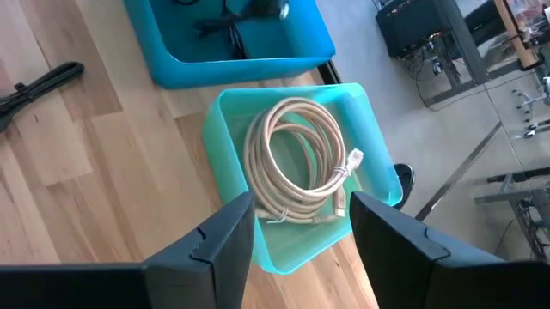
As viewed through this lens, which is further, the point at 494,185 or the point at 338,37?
the point at 494,185

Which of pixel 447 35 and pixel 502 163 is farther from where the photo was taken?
pixel 502 163

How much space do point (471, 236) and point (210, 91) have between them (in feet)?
9.644

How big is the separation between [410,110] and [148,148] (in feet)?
8.553

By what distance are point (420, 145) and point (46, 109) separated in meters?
2.610

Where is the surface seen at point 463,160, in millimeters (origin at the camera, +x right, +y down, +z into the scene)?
(1902, 55, 2877)

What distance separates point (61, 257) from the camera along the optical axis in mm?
220

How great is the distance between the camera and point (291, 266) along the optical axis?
26.9cm

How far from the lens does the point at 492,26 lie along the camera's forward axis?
2487mm

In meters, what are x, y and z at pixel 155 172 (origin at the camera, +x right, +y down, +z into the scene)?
(-0.126, 0.018, 0.281)

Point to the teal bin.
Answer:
(233, 146)

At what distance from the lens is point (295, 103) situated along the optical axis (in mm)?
352

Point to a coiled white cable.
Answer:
(296, 159)

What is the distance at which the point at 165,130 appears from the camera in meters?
0.299

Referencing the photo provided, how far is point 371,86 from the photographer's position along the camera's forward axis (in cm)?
222.9

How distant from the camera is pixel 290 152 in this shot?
39.3 cm

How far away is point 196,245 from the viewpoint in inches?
2.52

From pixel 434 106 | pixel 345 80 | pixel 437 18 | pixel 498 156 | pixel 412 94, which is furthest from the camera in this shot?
pixel 498 156

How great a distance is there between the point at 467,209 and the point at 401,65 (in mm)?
1499
